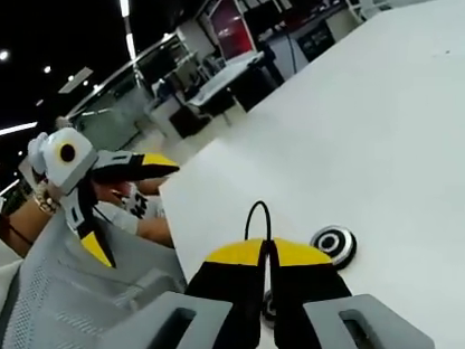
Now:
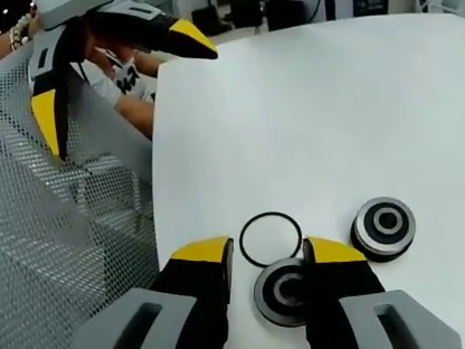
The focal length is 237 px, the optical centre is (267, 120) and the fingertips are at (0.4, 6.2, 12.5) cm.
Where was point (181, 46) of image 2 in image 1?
[157, 171]
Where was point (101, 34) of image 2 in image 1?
[102, 181]
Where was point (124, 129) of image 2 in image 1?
[151, 247]
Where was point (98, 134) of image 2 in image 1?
[135, 257]
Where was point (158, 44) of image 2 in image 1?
[141, 175]
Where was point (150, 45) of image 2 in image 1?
[136, 178]
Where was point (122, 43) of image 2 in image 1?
[118, 182]
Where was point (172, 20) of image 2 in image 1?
[141, 157]
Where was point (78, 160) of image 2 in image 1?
[130, 280]
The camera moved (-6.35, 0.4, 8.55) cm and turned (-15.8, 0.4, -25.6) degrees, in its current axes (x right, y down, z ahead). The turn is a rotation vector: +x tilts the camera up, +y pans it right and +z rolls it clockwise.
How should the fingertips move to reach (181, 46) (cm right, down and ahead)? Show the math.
Match in image 1: (157, 171)
Lens distortion: too large to triangulate
Depth by eye ≈ 17.2 cm
Right of the camera ≈ -6.8 cm
Down from the camera ≈ -5.9 cm
From the fingertips = (right, down, depth) - fingertips = (-6.8, -5.9, 17.2) - (0.4, 6.2, 12.5) = (-7.2, -12.1, 4.7) cm
Between the fingers? no
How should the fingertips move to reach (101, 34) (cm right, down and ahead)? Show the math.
Match in image 1: (102, 181)
Lens distortion: too large to triangulate
Depth by eye ≈ 17.2 cm
Right of the camera ≈ -15.7 cm
Down from the camera ≈ -8.2 cm
From the fingertips = (right, down, depth) - fingertips = (-15.7, -8.2, 17.2) - (0.4, 6.2, 12.5) = (-16.1, -14.4, 4.7) cm
Between the fingers? no
